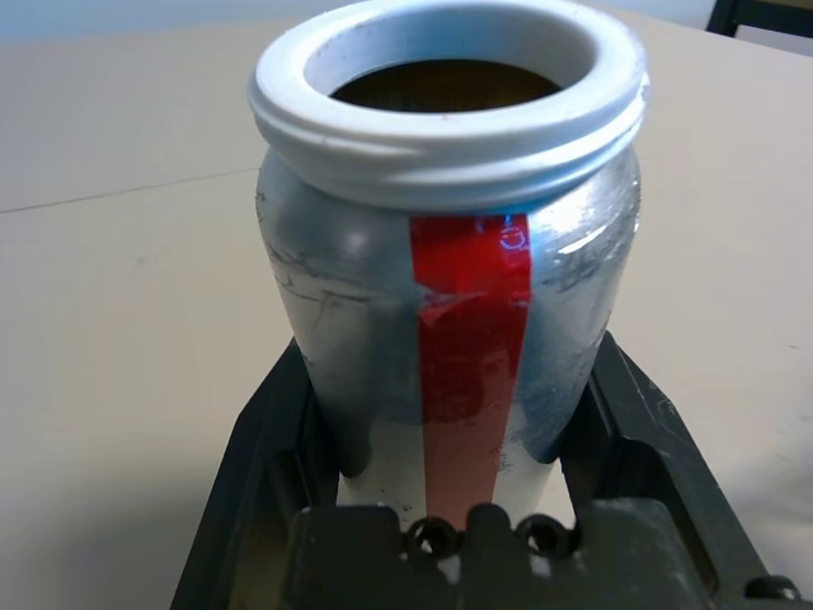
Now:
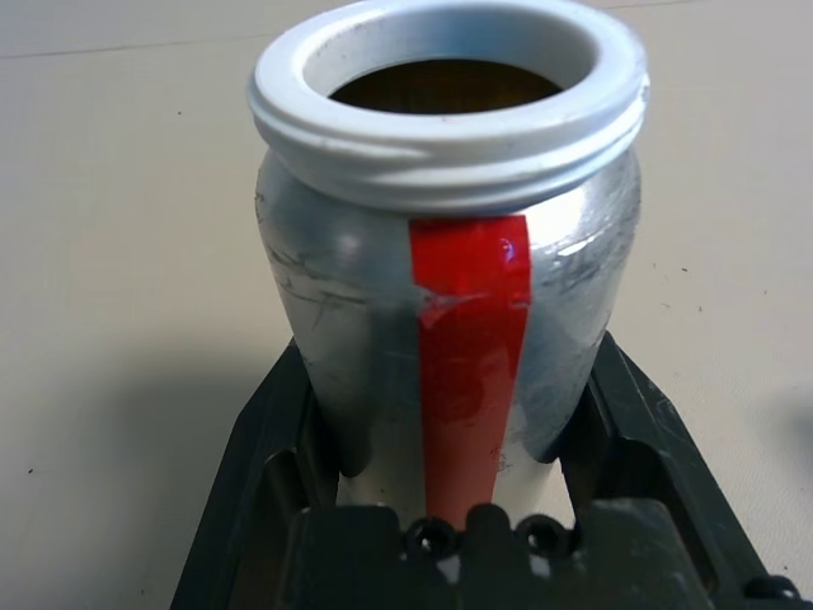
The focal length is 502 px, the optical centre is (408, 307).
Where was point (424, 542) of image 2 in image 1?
on the gripper
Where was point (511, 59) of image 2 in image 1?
on the gripper
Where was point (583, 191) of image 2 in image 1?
on the gripper
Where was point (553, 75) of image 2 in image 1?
on the gripper
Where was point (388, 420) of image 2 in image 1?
on the gripper
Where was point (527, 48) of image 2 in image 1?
on the gripper
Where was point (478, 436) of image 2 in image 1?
on the gripper
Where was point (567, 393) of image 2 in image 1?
on the gripper
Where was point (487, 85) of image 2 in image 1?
on the gripper
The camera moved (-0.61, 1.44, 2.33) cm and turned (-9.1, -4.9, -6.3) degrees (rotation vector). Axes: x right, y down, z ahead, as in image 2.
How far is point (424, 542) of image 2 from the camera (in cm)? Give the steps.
Same point in image 1: it moves with the camera, so can't triangulate
Estimated depth ≈ 6.2 cm
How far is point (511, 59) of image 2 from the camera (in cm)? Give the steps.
Same point in image 1: it moves with the camera, so can't triangulate
Estimated depth ≈ 7.2 cm
